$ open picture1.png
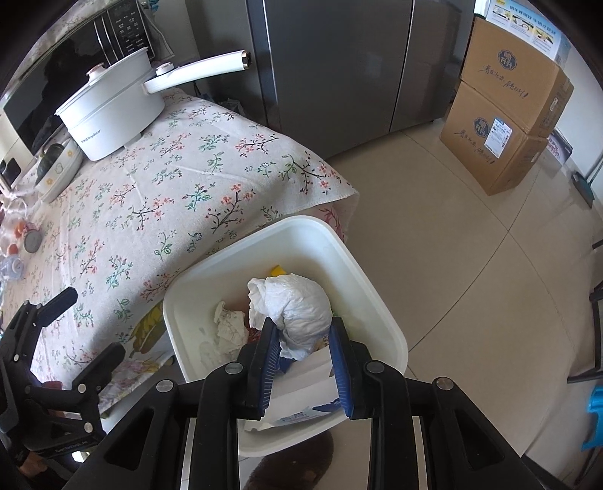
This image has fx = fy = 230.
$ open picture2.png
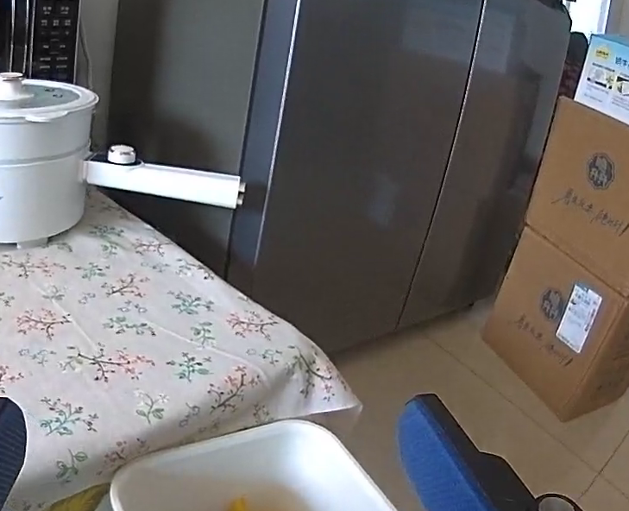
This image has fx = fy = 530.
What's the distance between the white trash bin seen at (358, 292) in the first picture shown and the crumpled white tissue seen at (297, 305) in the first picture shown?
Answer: 0.151 m
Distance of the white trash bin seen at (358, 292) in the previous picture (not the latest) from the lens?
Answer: 0.253 m
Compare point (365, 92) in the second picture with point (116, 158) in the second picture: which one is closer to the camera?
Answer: point (116, 158) in the second picture
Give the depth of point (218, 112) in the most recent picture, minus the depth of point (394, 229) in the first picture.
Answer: 0.194 m
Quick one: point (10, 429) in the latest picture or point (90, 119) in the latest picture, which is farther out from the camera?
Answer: point (90, 119) in the latest picture
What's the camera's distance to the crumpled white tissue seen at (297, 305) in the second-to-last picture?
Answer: 0.117 m
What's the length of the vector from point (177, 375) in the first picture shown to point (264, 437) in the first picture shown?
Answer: 0.357 m
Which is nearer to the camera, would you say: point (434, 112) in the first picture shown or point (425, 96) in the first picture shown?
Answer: point (425, 96) in the first picture shown
